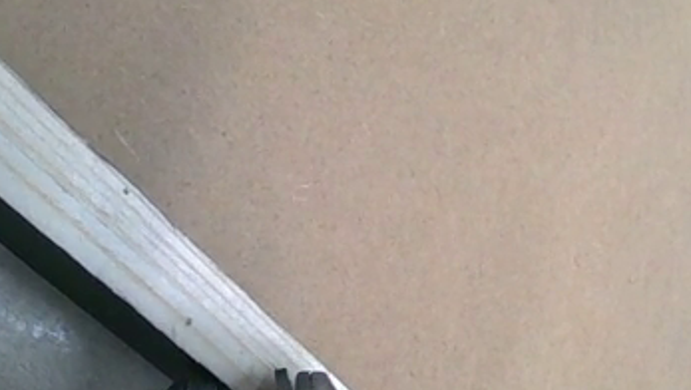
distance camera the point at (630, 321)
256 millimetres
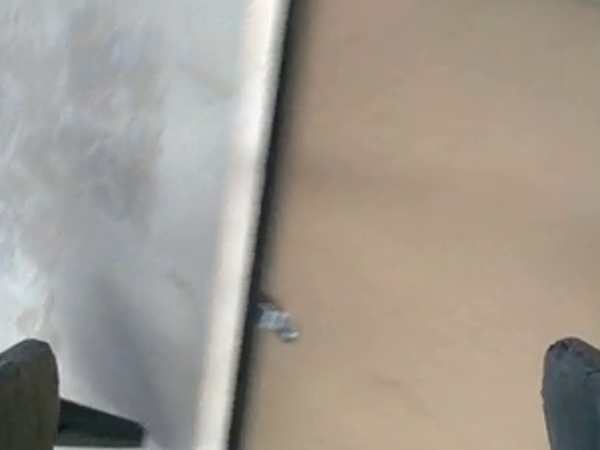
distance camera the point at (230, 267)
291 millimetres
